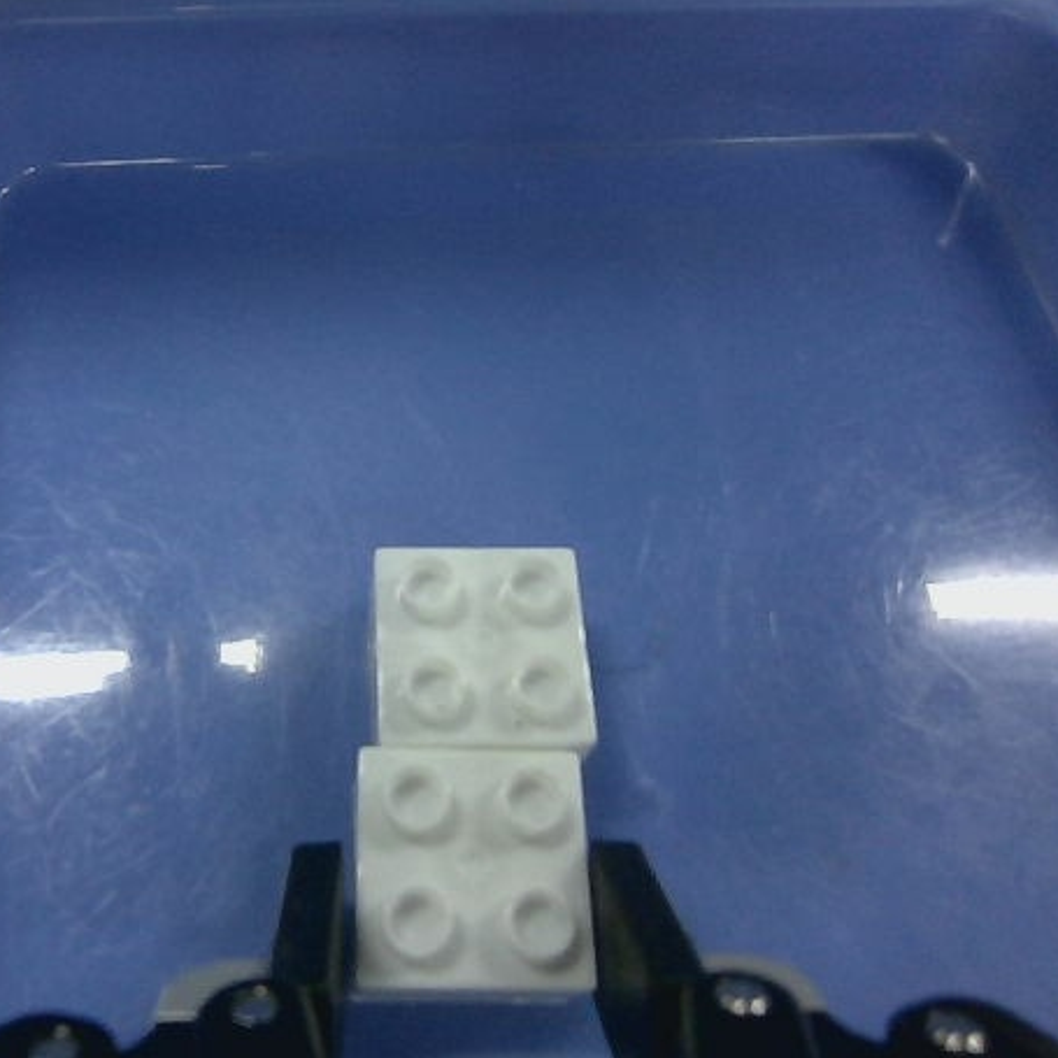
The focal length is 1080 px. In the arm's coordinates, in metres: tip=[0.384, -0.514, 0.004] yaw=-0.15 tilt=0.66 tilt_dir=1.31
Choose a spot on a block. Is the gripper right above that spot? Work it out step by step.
Block: at (470, 842)
Spot straight below the gripper: (465, 907)
Gap right in the image ≈ -0.001 m
Gap up in the image ≈ 0.005 m
Image right, in the arm's axes = (cos(yaw), sin(yaw)) = (cos(-0.15), sin(-0.15)) = (0.989, -0.149)
Image up, in the arm's axes = (-sin(yaw), cos(yaw)) = (0.149, 0.989)
Move = gap right × image right + gap up × image up = -0.001 × (0.989, -0.149) + 0.005 × (0.149, 0.989) = (0.000, 0.005) m
Goal = tip + move = (0.384, -0.514) + (0.000, 0.005) = (0.384, -0.509) m
Length of the move = √(0.000² + 0.005²) = 0.005 m
Lined up (within 0.02 m)? 0.005 < 0.02, so yes
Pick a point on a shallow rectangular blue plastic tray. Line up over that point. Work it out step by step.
Shallow rectangular blue plastic tray: at (212, 284)
Spot straight below the gripper: (465, 907)
Gap right in the image ≈ -0.045 m
Gap up in the image ≈ 0.122 m
Image right, in the arm's axes = (cos(yaw), sin(yaw)) = (cos(-0.15), sin(-0.15)) = (0.989, -0.149)
Image up, in the arm's axes = (-sin(yaw), cos(yaw)) = (0.149, 0.989)
Move = gap right × image right + gap up × image up = -0.045 × (0.989, -0.149) + 0.122 × (0.149, 0.989) = (-0.026, 0.127) m
Goal = tip + move = (0.384, -0.514) + (-0.026, 0.127) = (0.358, -0.387) m
Length of the move = √((-0.026)² + 0.127²) = 0.130 m
Lined up before moving (within 0.02 m)? 0.130 ≥ 0.02, so no
